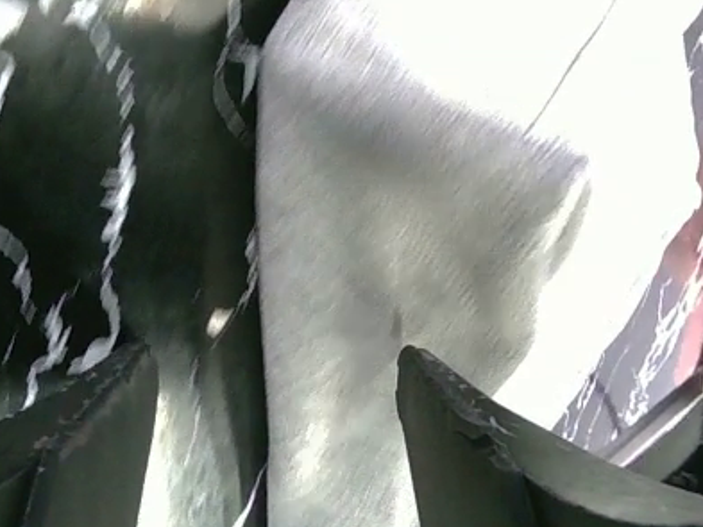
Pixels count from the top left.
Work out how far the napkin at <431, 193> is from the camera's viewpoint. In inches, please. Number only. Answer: 6
